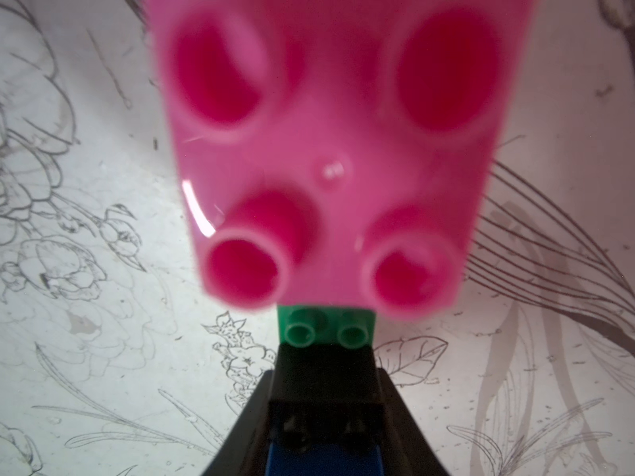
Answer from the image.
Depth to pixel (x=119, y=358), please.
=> Roughly 12.6 cm from the viewpoint.
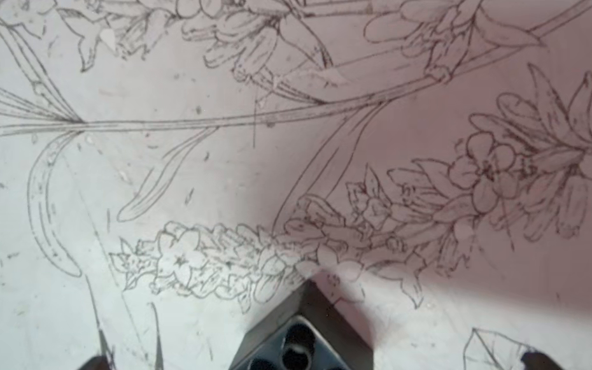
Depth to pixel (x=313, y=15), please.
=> Roughly 12.4 cm from the viewpoint.
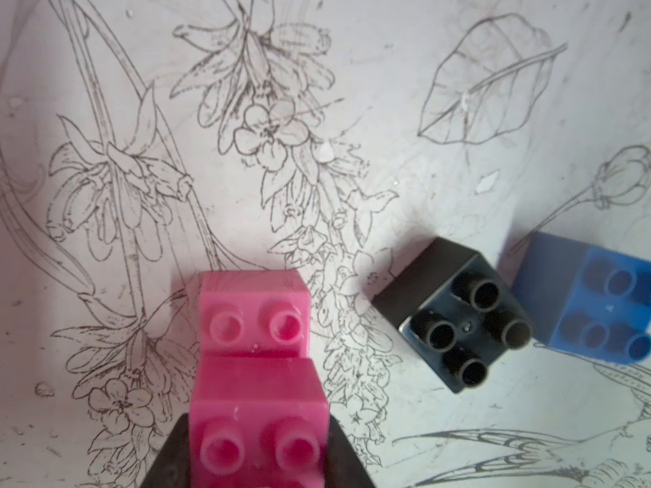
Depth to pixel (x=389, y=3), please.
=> Roughly 10.4 cm from the viewpoint.
